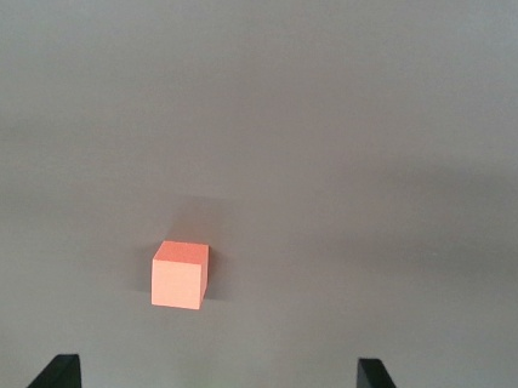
(1) State the lateral offset of the orange block seen at (180, 275) with respect to the gripper tips.
Options: right by 7.5cm | left by 7.5cm
Solution: left by 7.5cm
(2) Distance the end effector must still advance to draw level with the orange block seen at (180, 275)?
Options: 83.8cm | 176.7cm | 18.9cm | 39.8cm
Solution: 39.8cm
